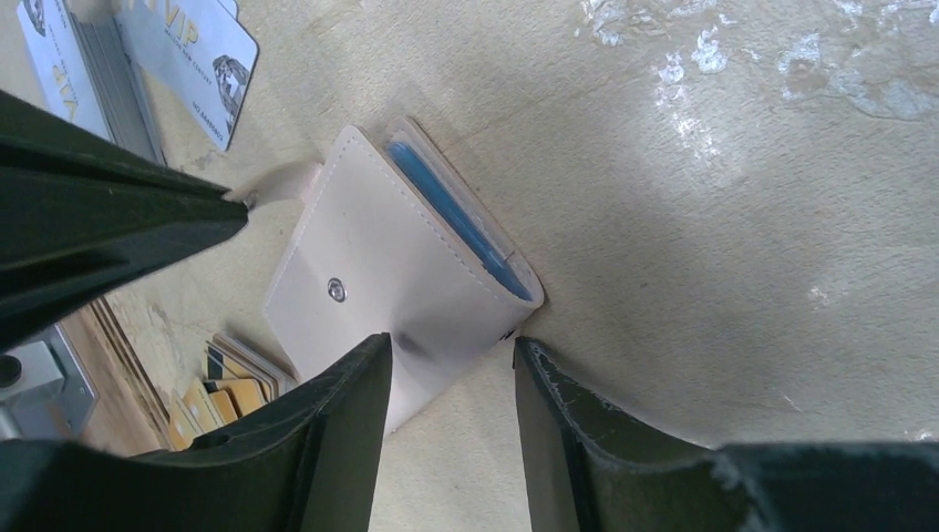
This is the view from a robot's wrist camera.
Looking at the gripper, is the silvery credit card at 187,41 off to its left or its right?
left
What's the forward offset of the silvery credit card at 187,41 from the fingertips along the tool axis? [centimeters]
13.2
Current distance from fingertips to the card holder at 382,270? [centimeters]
3.2
